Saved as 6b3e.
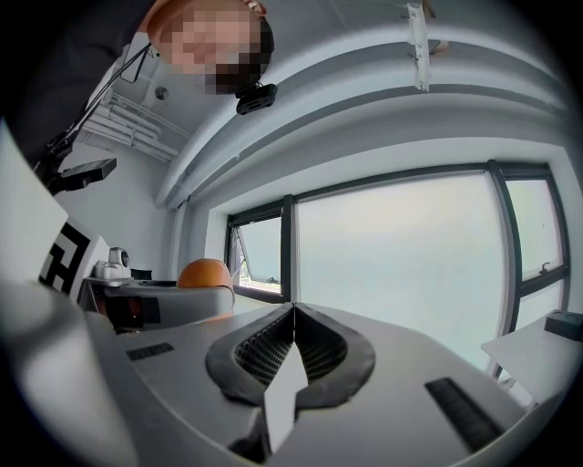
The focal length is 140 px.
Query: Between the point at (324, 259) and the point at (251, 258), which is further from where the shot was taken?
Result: the point at (251, 258)
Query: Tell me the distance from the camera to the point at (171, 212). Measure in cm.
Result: 174.3 cm
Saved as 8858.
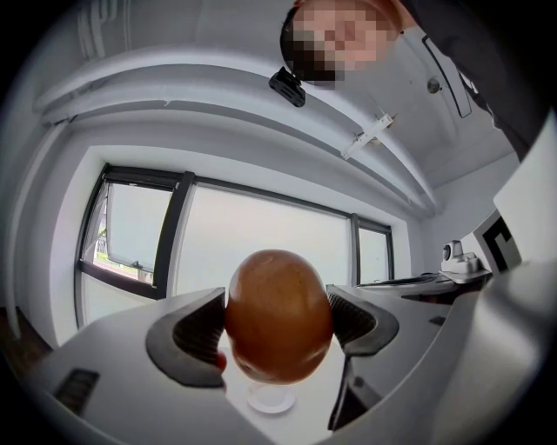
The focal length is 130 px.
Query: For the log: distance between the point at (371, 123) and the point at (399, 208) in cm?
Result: 142.2 cm
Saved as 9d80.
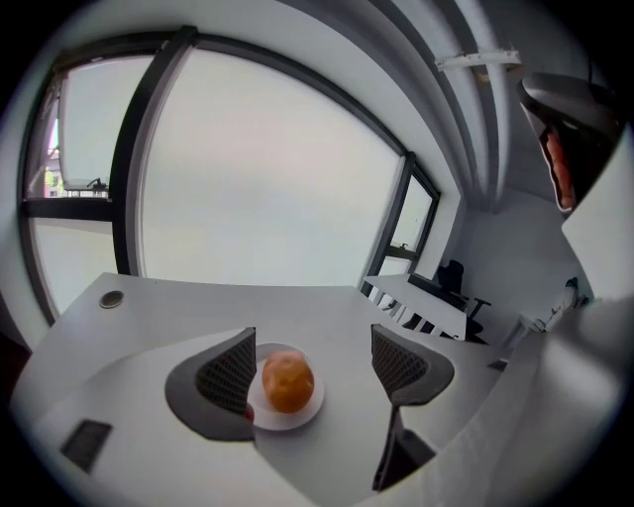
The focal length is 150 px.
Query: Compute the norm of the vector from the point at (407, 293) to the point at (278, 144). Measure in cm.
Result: 106.3 cm
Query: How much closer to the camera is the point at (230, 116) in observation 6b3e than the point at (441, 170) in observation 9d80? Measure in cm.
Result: 42.9 cm
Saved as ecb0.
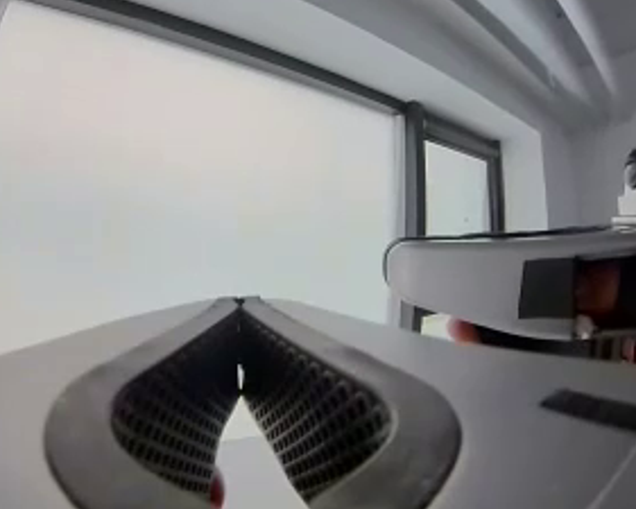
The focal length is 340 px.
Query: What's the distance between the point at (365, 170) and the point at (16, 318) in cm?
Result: 126.5 cm
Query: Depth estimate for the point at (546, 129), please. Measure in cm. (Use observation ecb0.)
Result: 190.4 cm
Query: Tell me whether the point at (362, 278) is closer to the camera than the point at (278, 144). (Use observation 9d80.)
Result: nope
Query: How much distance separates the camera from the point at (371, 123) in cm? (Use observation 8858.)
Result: 55.8 cm
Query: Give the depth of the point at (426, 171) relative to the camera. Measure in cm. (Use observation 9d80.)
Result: 115.5 cm
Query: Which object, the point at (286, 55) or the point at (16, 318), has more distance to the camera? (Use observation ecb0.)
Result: the point at (286, 55)
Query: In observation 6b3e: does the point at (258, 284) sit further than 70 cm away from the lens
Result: yep
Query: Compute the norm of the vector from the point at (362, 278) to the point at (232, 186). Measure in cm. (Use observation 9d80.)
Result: 124.6 cm
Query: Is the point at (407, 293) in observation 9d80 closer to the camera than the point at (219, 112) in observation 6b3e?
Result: nope
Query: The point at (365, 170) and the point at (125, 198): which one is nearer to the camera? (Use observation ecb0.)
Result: the point at (125, 198)
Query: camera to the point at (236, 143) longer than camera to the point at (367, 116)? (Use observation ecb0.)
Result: nope
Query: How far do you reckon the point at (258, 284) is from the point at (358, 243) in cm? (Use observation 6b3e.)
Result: 118.6 cm
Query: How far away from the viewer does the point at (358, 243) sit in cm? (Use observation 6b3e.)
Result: 88.9 cm
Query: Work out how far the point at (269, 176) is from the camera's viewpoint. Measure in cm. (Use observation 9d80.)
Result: 66.5 cm
